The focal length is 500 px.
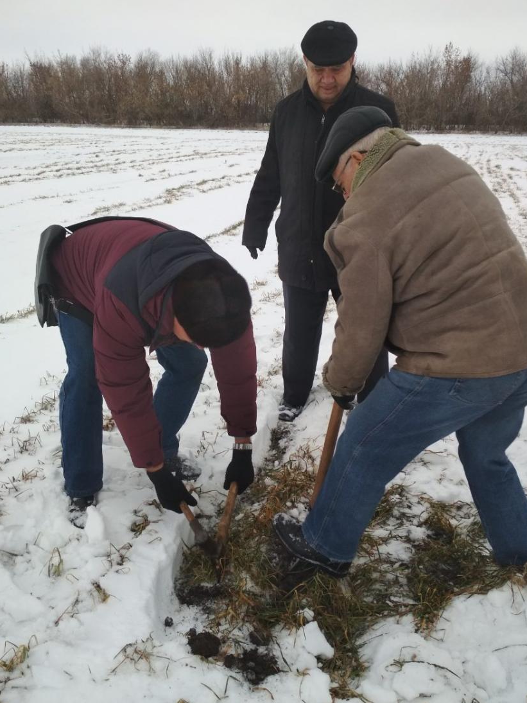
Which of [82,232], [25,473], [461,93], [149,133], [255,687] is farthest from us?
[461,93]

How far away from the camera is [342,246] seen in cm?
158

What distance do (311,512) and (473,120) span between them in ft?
130

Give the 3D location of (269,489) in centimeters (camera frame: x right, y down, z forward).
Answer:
(4, 78, 277)

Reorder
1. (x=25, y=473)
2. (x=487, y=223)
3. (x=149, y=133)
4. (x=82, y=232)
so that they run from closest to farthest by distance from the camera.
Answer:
(x=487, y=223)
(x=82, y=232)
(x=25, y=473)
(x=149, y=133)

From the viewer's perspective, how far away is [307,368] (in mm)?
3436

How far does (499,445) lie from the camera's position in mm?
1842

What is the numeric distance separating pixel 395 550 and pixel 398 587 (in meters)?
0.21

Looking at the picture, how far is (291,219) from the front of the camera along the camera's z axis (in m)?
3.01

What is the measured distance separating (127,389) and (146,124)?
3910cm

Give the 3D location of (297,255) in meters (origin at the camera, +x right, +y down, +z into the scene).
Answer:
(0.21, -0.58, 3.03)

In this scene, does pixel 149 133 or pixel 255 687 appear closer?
pixel 255 687

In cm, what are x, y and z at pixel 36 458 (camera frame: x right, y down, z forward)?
(-138, 65, 299)

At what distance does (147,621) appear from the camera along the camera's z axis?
202cm

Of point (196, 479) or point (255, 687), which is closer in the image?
point (255, 687)

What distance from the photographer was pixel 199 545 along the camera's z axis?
2.46 metres

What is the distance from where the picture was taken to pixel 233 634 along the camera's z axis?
2.05 m

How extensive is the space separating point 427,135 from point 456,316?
32.1 meters

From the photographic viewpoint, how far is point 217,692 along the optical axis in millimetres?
1809

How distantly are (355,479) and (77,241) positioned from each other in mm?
1630

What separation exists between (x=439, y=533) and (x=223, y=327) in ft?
5.27

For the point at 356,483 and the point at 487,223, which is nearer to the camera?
the point at 487,223

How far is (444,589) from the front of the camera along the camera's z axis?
2.15m
